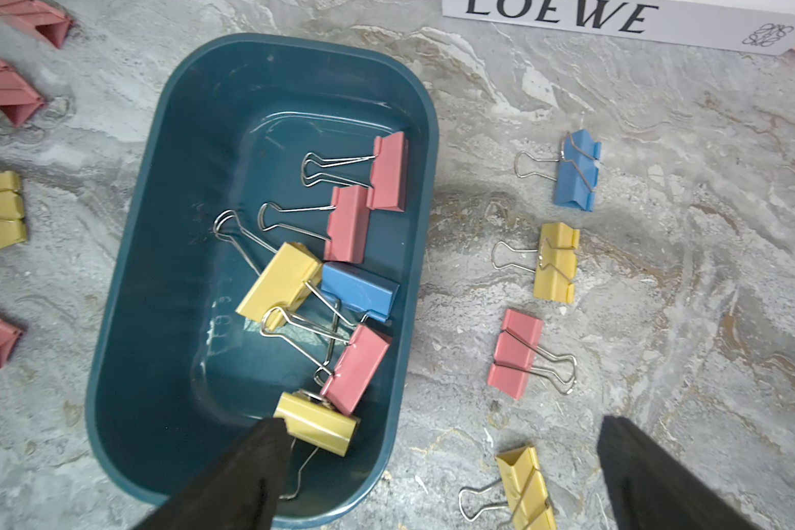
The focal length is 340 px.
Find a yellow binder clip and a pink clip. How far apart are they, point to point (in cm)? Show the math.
Yellow binder clip: at (522, 479), depth: about 22.3 cm
Pink clip: at (345, 387), depth: about 22.6 cm
Gap across the image: about 12.9 cm
Depth gap = 22.6 - 22.3 = 0.3 cm
Straight-line distance = sqrt(gap across the image^2 + depth gap^2) = sqrt(12.9^2 + 0.3^2) = 12.9 cm
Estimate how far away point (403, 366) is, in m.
0.18
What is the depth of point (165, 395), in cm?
21.7
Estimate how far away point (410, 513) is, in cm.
23.6
